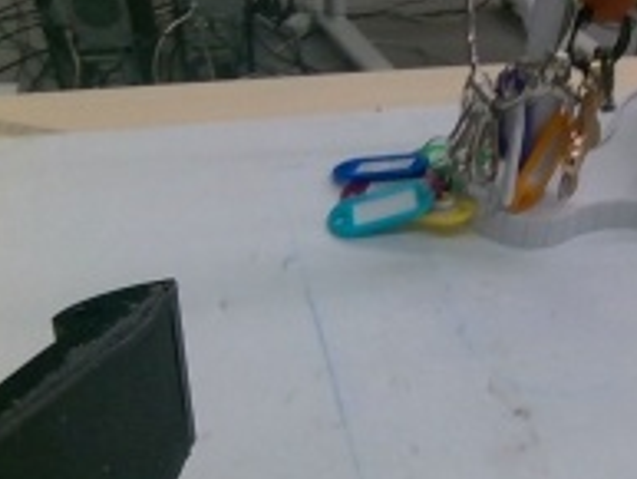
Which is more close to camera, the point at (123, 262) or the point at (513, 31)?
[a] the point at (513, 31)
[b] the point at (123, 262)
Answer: [b] the point at (123, 262)
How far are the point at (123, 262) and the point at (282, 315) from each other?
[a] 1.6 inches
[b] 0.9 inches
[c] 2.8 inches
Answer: [c] 2.8 inches
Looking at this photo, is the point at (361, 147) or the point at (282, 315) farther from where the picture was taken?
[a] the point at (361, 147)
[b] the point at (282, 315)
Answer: [a] the point at (361, 147)
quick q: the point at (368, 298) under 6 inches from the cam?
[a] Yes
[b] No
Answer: [b] No
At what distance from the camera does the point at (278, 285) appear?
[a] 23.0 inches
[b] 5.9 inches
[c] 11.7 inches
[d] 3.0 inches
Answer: [c] 11.7 inches
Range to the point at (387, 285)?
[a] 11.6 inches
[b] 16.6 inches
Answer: [a] 11.6 inches
